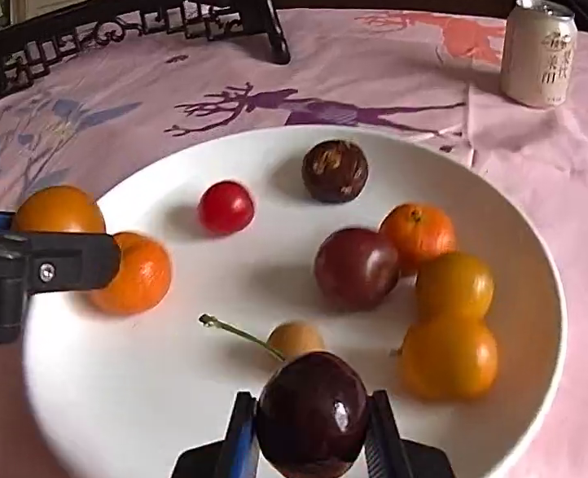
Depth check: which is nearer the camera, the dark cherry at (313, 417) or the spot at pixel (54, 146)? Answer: Going with the dark cherry at (313, 417).
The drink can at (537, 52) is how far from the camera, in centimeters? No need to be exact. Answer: 37 centimeters.
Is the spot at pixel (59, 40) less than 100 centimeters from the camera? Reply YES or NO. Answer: YES
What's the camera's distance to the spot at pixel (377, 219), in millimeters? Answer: Looks like 289 millimeters.
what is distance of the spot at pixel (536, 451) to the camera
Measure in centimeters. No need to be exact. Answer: Around 18 centimeters.
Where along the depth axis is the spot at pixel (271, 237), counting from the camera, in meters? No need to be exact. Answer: The camera is 0.29 meters from the spot at pixel (271, 237).
